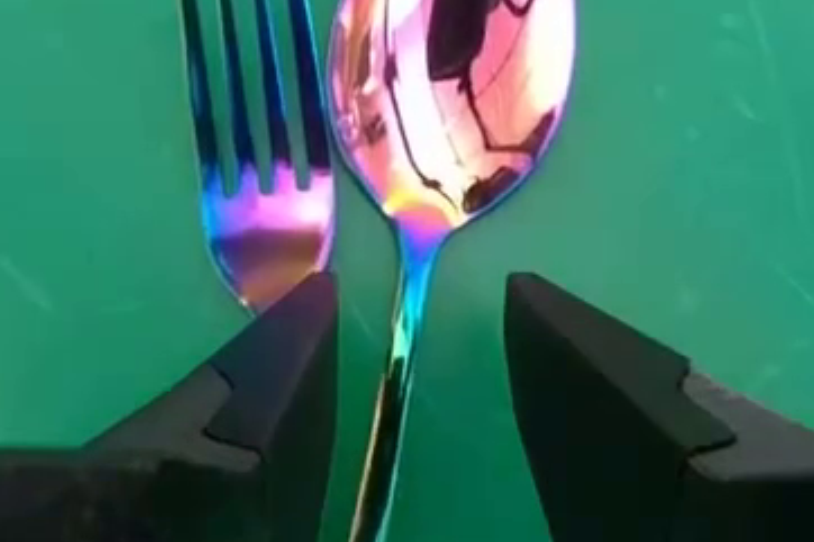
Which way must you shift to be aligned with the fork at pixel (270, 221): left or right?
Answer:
Left.
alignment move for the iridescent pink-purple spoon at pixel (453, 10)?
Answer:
Right 0.5cm, then up 3.8cm.
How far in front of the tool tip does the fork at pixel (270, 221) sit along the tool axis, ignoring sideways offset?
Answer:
Around 1.5cm.
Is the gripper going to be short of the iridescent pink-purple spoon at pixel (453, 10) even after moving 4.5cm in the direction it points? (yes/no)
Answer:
No.
